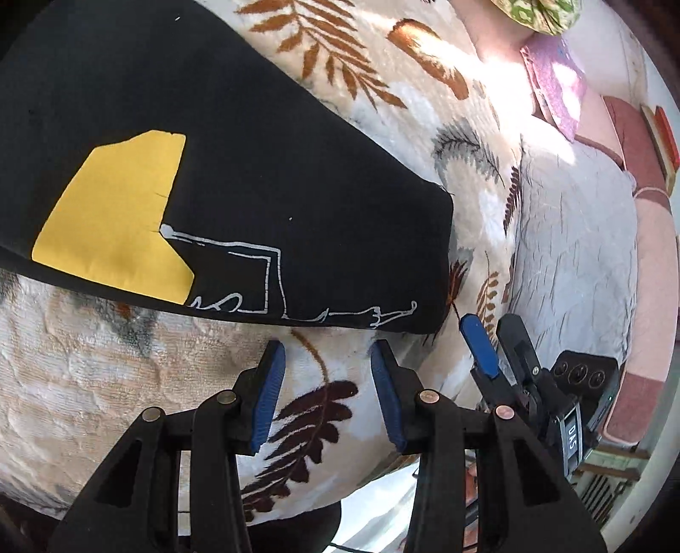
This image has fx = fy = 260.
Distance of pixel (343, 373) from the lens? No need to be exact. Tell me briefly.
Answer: From the viewpoint of this photo, pixel (343, 373) is 147 millimetres away.
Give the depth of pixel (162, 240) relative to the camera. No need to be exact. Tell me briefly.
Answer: Pixel (162, 240) has a depth from the camera of 77 millimetres.
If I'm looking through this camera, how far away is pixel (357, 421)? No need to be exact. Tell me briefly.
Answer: The camera sees pixel (357, 421) at a depth of 161 millimetres.
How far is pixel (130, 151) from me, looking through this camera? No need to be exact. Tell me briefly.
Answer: Relative to the camera, pixel (130, 151) sits at a depth of 65 millimetres.
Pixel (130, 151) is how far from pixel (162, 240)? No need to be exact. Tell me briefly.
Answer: A straight line from pixel (162, 240) to pixel (130, 151) would be 36 millimetres long.
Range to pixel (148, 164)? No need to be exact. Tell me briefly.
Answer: Pixel (148, 164) appears at a camera distance of 70 millimetres.
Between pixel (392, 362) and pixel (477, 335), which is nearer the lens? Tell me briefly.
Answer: Of pixel (477, 335) and pixel (392, 362), the one in front from the camera's view is pixel (392, 362).
